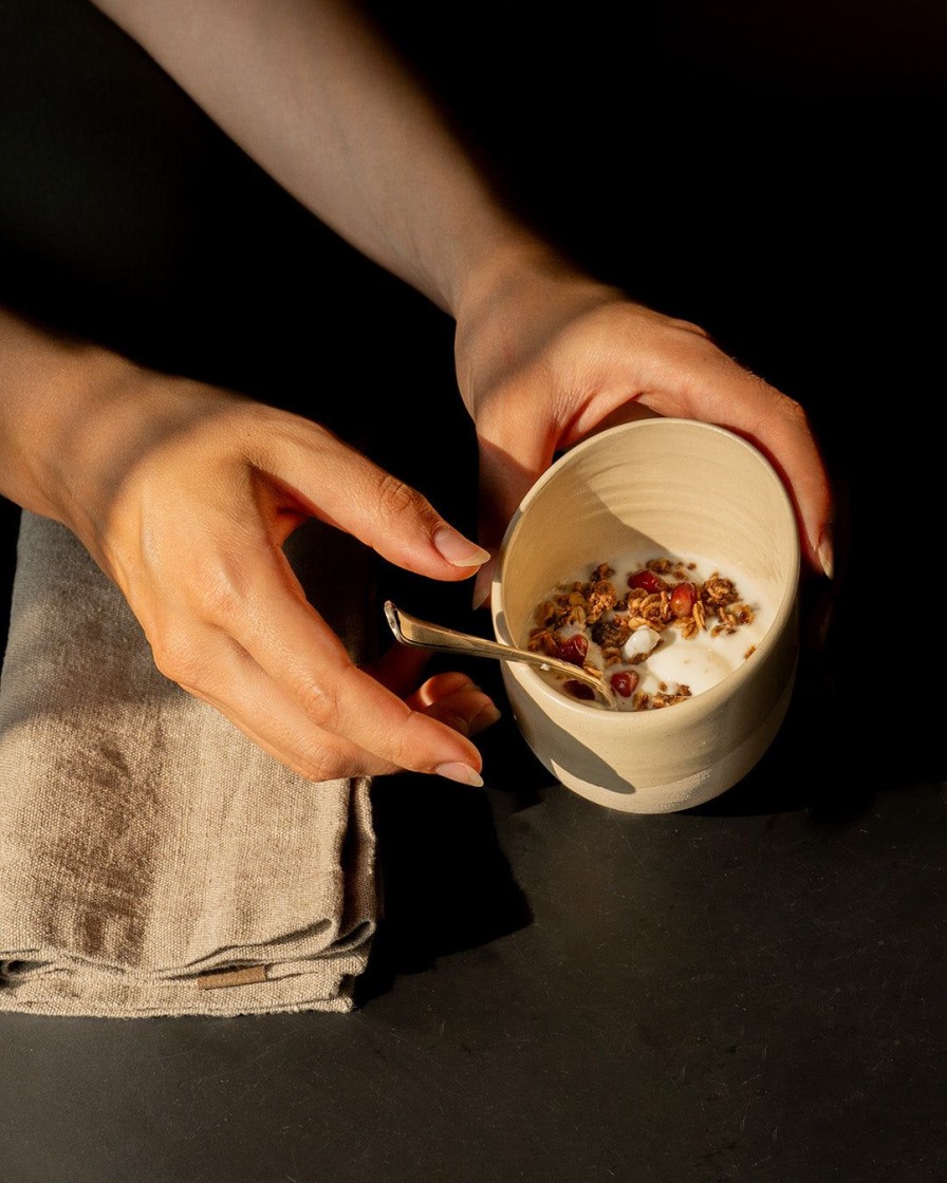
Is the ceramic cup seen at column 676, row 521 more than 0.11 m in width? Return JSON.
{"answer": false}
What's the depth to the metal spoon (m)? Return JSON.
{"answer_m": 0.523}
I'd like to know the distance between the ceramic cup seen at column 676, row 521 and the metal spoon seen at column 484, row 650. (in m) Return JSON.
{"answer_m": 0.092}
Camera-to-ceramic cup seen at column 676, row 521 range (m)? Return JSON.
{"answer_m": 0.584}
